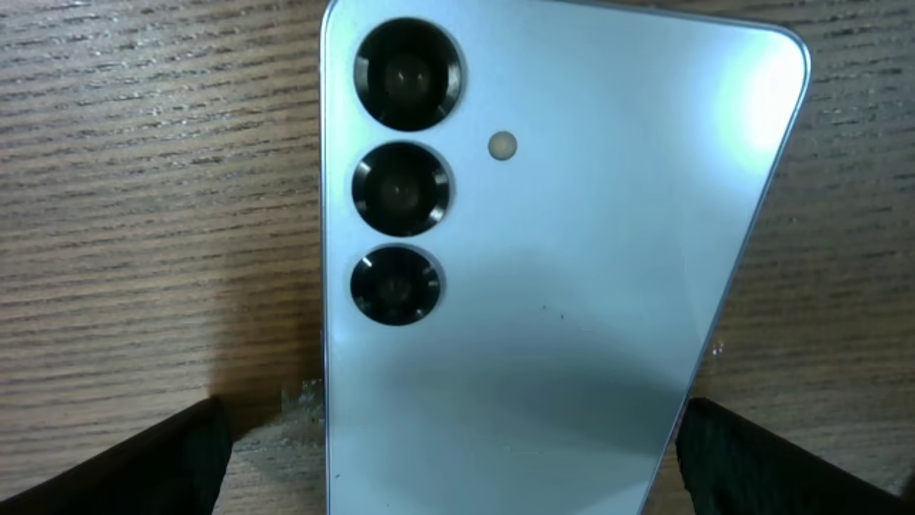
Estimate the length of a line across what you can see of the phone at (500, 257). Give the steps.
Real size: about 7.0 cm
Opposite edges: (323, 257), (738, 257)
Size in pixels = 738 - 323 = 415 px
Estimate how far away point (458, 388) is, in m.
0.087
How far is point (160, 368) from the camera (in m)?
0.092
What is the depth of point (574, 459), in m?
0.096
